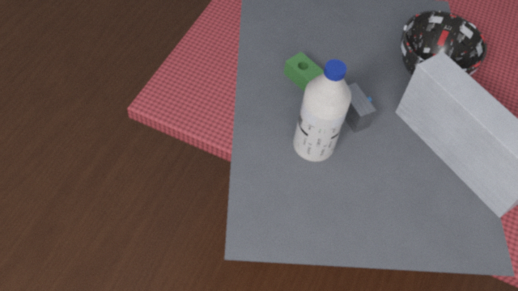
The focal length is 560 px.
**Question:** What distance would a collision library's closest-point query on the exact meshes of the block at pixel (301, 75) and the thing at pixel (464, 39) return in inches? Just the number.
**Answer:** 5.6

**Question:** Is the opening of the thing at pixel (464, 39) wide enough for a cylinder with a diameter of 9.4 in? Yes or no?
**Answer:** No

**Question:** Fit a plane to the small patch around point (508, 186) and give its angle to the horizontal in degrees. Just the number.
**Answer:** 90

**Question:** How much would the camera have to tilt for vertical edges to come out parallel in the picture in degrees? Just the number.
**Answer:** 56

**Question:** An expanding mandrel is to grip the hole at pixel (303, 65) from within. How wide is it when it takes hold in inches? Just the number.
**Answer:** 0.7

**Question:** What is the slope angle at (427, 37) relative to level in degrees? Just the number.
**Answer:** 61

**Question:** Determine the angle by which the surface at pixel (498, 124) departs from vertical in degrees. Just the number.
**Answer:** 90

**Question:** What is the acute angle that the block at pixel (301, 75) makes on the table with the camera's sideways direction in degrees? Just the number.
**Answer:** 49

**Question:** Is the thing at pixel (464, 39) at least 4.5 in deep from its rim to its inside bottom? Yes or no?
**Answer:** No

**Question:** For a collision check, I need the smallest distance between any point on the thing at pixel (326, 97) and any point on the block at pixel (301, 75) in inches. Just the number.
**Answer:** 2.7

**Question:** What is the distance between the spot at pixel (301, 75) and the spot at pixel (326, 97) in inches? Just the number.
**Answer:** 7.4

